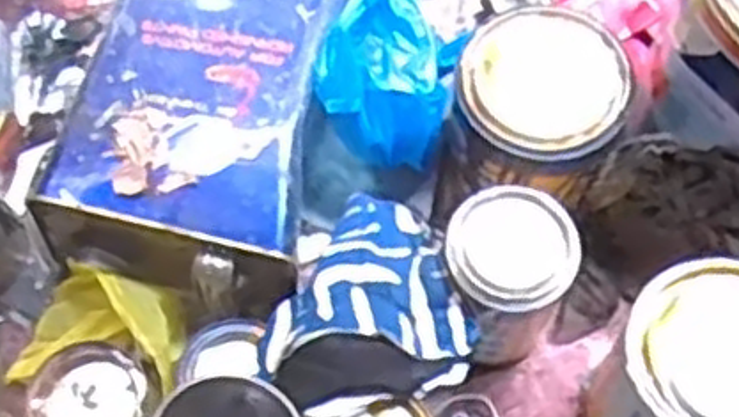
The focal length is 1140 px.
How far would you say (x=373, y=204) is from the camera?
0.706 meters

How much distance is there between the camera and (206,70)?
70.1cm

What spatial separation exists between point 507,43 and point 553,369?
216 millimetres

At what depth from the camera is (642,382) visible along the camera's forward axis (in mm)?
616

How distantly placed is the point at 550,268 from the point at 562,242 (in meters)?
0.018

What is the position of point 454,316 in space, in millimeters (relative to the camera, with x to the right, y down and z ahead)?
(48, 61, 650)

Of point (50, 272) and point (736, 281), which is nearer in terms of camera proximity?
point (736, 281)

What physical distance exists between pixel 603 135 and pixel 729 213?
0.300 feet

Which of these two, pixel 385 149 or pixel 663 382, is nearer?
pixel 663 382

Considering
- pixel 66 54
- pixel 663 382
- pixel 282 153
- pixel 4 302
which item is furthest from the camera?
pixel 66 54

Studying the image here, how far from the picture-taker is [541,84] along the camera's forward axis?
0.692 metres

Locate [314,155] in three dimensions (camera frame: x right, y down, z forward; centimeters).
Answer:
(-3.8, -3.7, 78.4)

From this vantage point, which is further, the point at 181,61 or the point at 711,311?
the point at 181,61

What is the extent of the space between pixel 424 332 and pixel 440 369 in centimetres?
3.1

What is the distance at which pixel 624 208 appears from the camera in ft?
2.529

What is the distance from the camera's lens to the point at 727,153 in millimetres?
676

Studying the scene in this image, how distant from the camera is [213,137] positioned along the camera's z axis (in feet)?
2.222

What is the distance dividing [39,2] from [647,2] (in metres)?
0.446

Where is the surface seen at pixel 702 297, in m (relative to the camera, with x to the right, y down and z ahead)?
(0.180, 0.048, 0.635)

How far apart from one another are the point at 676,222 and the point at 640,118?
7.4cm

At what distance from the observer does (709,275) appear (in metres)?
0.640

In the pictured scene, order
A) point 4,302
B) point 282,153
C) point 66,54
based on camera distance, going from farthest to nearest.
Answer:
point 66,54
point 4,302
point 282,153

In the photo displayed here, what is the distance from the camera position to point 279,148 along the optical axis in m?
0.679
